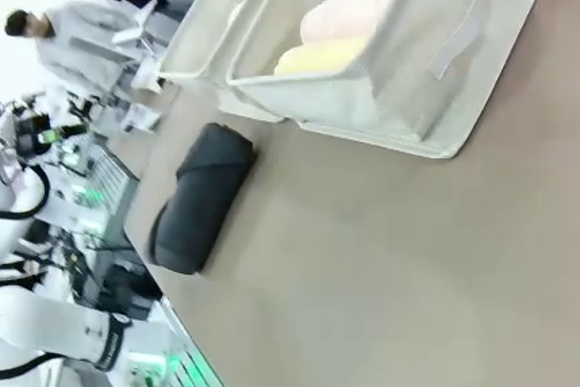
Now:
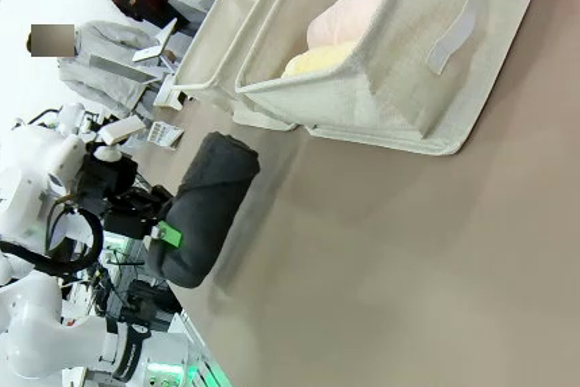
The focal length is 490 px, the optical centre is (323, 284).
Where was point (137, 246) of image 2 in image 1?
[116, 232]
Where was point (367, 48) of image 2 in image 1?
[372, 52]
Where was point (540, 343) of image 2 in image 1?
[537, 349]
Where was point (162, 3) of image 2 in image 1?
out of view
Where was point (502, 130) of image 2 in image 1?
[501, 136]
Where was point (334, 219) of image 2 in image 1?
[327, 217]
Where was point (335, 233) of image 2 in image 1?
[328, 231]
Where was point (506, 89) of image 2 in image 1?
[505, 95]
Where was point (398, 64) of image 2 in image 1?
[401, 67]
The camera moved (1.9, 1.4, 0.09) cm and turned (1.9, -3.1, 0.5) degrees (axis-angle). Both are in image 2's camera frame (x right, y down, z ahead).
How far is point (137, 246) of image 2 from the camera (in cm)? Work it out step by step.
Match in image 1: (116, 232)
Lens distortion: too large to triangulate
Estimated depth ≈ 202.2 cm
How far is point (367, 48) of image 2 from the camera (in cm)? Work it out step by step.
Match in image 1: (372, 52)
Lens distortion: too large to triangulate
Estimated depth ≈ 31.3 cm
